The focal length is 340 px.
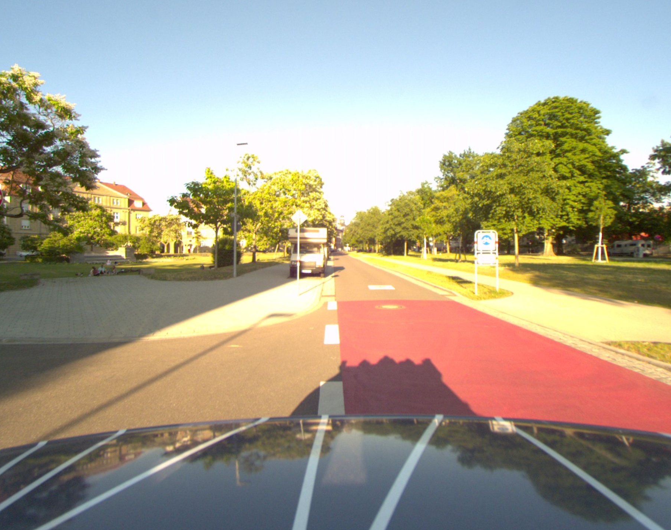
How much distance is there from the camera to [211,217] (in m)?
19.2

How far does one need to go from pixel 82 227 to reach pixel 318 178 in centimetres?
5567

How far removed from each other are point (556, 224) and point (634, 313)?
38219 millimetres

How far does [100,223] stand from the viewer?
74893mm

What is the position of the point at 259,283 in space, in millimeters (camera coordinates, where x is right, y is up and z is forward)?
(-3612, -835, 15805)

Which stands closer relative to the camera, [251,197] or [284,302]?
[284,302]

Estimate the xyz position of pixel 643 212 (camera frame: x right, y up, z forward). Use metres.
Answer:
(52.60, 9.14, 59.11)

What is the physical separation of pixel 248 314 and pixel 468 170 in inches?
2763

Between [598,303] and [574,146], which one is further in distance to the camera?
[574,146]

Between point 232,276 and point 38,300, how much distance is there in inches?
328

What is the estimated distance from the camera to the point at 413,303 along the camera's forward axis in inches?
423

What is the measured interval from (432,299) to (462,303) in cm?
107

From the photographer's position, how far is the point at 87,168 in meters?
13.3

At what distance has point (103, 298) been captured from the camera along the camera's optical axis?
1067cm

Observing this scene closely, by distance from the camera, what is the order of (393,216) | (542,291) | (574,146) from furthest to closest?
(393,216), (574,146), (542,291)

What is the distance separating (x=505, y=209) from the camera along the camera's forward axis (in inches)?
791

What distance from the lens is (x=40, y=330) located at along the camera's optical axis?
23.1 feet

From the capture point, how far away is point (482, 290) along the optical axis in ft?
43.6

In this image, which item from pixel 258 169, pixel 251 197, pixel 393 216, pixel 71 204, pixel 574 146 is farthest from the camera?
pixel 393 216

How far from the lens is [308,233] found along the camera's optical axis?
18.7m

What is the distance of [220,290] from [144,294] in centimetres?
265

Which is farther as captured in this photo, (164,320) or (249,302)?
(249,302)

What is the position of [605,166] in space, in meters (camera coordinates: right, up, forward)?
(31.28, 11.50, 39.71)
